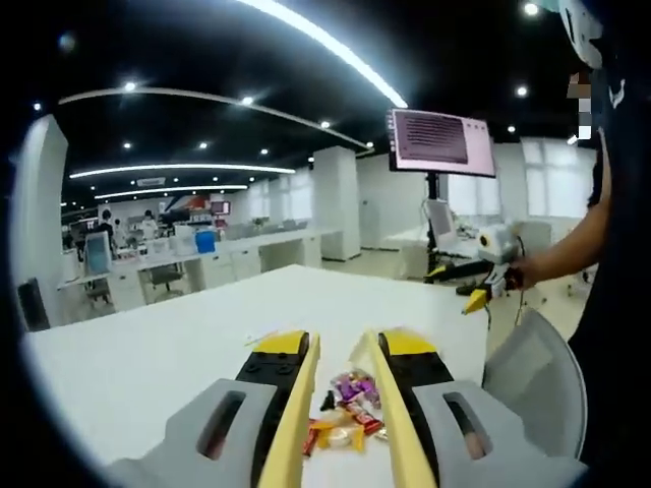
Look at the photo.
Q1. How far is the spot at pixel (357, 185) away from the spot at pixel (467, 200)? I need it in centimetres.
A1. roughly 257.4 cm

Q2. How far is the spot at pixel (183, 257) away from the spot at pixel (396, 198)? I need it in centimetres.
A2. roughly 442.2 cm

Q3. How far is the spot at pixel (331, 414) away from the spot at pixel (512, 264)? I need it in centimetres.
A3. roughly 42.1 cm

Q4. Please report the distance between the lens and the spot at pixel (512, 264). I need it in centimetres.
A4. That's 29.7 cm.

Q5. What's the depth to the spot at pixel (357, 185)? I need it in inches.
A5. 197.5 in.

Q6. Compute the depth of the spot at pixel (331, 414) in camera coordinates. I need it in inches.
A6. Approximately 11.4 in.

